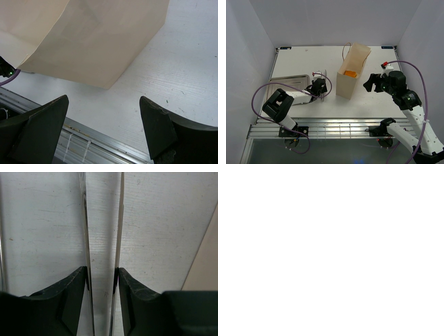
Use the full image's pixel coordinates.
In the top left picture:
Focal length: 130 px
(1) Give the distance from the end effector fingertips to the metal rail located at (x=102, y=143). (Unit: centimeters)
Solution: 31.1
